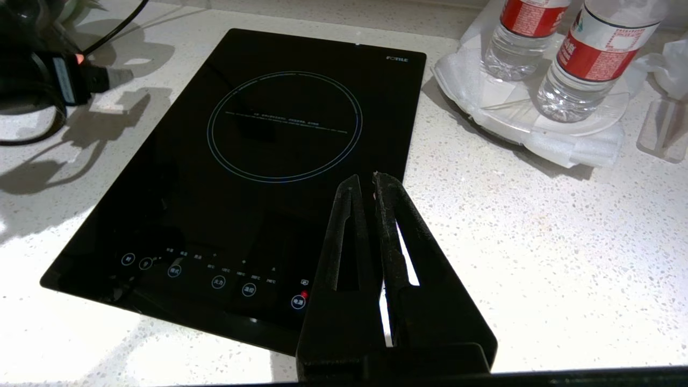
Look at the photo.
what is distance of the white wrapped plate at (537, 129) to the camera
about 14.8 in

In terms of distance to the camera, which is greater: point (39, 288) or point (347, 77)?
point (347, 77)

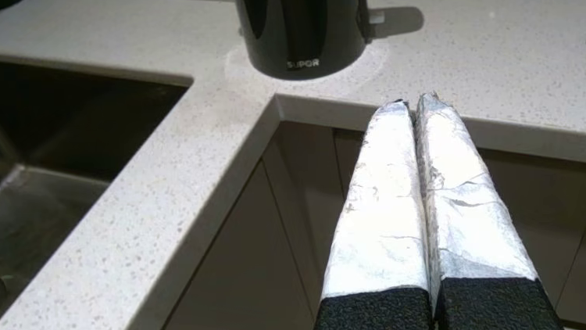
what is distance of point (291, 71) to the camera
about 21.8 in

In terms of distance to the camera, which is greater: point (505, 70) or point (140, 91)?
point (140, 91)

